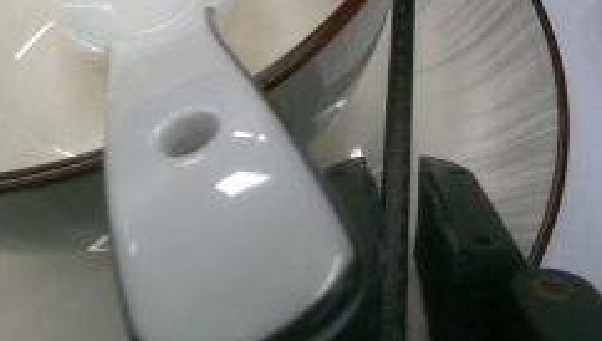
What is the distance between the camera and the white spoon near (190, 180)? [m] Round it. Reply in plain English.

The camera sees the white spoon near (190, 180) at a depth of 0.05 m.

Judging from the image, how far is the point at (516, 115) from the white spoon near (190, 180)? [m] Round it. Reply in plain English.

The direct distance between the point at (516, 115) and the white spoon near (190, 180) works out to 0.09 m.

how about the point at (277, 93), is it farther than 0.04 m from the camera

yes

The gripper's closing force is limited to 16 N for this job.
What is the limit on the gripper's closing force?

16 N

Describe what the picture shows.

A close-up from a robot's gripper shows a glossy white spoon handle over brown-rimmed, pale dishes, with dark gripper parts at the lower right.

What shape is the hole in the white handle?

The hole looks oval.

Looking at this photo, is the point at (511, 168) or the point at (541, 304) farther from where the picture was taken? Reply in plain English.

Given the point at (511, 168) and the point at (541, 304), the farther one from the lens is the point at (511, 168).

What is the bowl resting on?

The bowl is resting on a plate.

